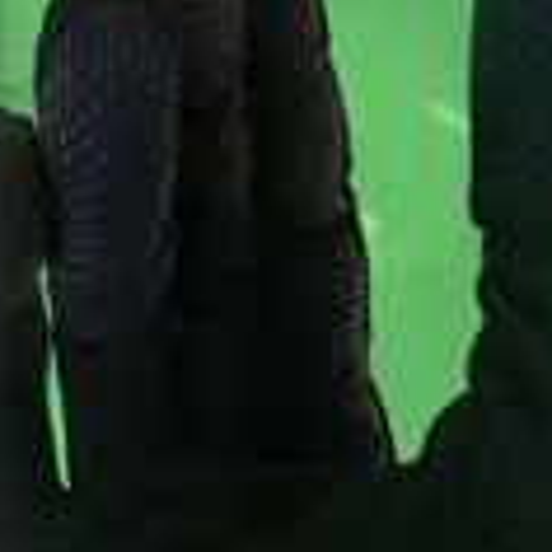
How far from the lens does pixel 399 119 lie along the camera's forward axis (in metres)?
1.25

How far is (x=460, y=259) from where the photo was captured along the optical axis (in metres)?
1.34

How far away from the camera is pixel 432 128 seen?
1.26 metres

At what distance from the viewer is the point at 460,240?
52.42 inches

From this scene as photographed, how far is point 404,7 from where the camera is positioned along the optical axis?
3.899 feet

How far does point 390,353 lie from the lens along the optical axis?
1388 millimetres
